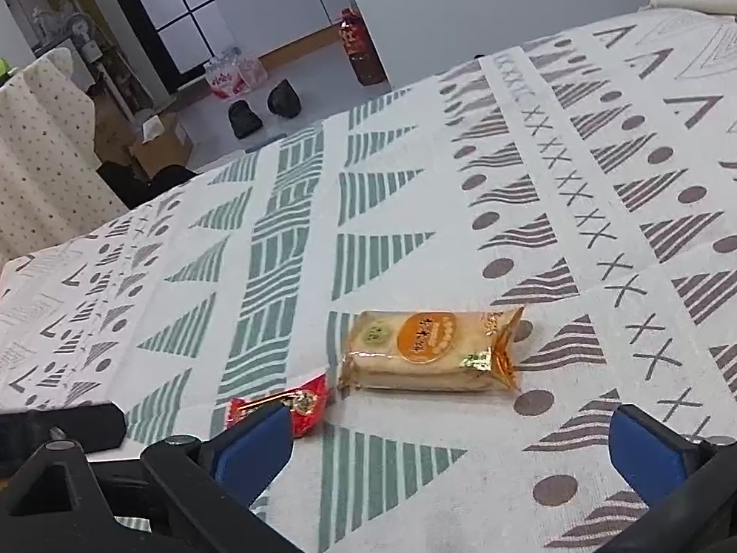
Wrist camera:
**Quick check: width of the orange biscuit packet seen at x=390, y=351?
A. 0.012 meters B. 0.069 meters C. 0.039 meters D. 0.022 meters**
C

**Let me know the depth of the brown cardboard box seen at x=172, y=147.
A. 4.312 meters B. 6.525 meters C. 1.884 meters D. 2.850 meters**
C

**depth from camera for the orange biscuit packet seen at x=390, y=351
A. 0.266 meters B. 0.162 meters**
A

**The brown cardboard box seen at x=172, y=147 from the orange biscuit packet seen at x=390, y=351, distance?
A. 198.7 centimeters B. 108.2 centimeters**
A

